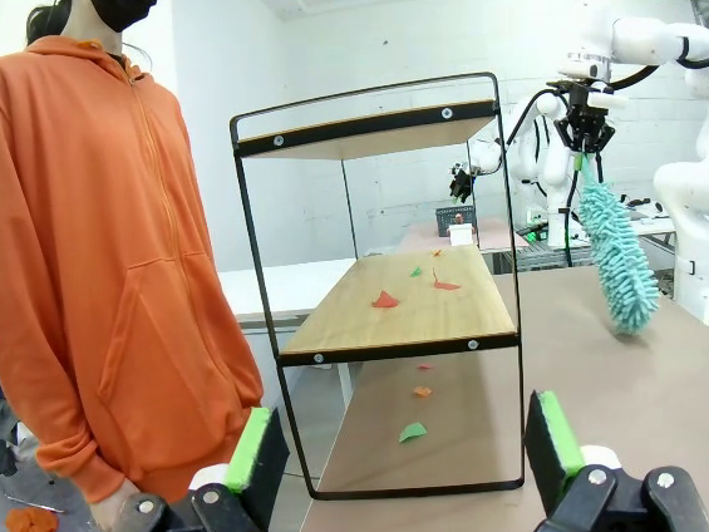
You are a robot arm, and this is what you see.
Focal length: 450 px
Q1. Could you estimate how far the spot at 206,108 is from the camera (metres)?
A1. 2.16 metres.

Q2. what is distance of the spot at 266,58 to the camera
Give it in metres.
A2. 3.04 metres.

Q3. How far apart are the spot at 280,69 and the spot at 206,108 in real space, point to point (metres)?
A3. 1.38 metres.

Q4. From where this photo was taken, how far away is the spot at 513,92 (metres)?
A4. 3.33 metres.

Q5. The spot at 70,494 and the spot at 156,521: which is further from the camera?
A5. The spot at 70,494.

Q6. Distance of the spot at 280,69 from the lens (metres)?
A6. 3.32 metres.

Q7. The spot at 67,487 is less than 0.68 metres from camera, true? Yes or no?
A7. No.

